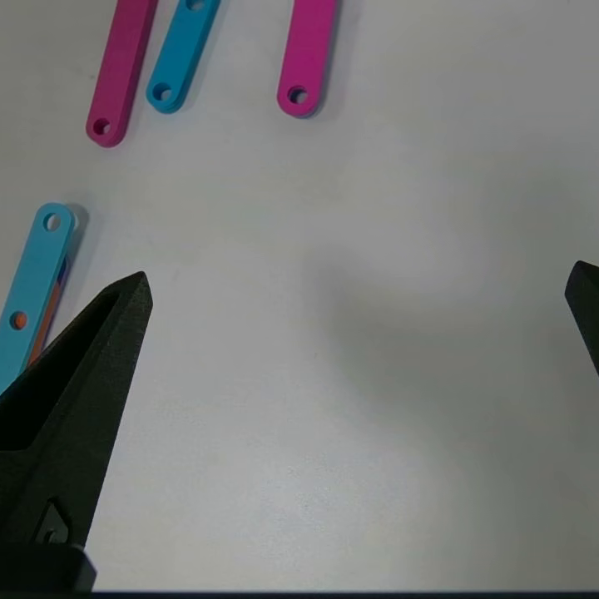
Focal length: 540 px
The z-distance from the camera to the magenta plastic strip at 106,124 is 27.5 cm.
